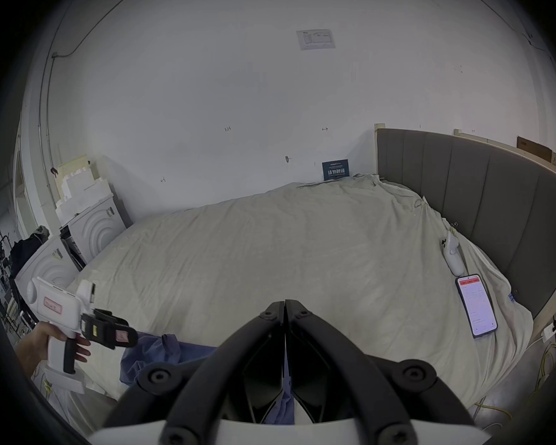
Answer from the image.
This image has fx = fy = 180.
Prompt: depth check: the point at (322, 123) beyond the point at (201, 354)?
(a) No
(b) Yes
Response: b

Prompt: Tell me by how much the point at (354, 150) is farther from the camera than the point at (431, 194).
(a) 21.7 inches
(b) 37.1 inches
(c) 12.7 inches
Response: a

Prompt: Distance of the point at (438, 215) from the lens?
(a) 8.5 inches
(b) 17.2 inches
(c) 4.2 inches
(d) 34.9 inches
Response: b

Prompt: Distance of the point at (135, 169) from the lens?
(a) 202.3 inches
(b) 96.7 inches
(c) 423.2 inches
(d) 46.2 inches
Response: d

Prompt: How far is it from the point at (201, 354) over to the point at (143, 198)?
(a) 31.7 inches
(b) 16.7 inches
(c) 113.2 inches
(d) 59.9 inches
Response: d

